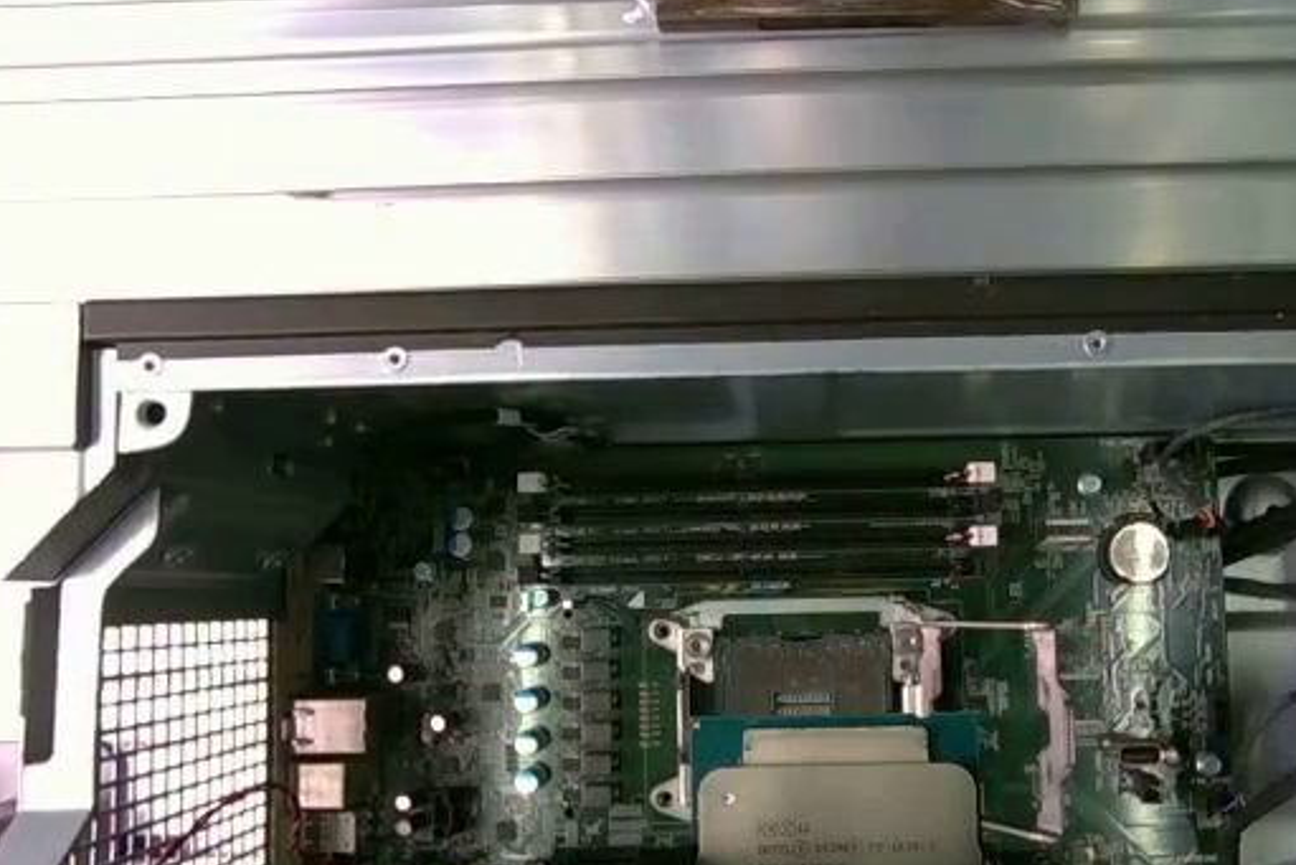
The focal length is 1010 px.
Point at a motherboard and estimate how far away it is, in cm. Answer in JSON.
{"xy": [604, 663], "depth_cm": 33.4}
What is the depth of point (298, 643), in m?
0.320
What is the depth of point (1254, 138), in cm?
36.7
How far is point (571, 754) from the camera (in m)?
0.337
